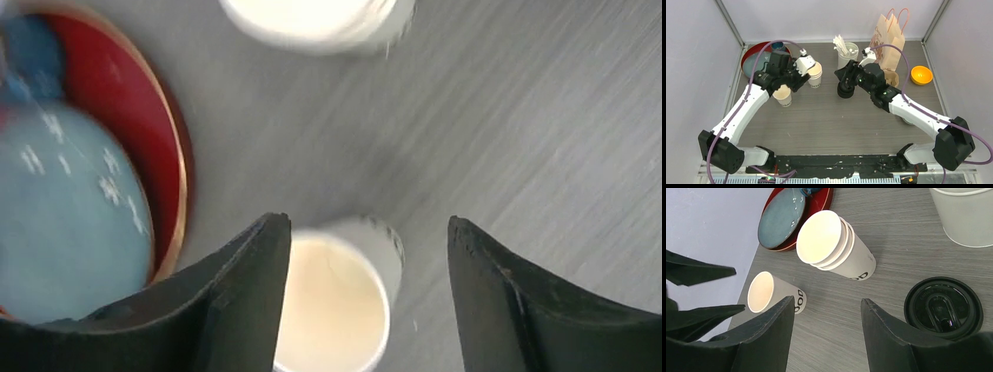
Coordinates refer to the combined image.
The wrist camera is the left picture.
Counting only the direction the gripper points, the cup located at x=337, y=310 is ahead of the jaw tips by 52mm.
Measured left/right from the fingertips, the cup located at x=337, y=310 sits 26mm left.
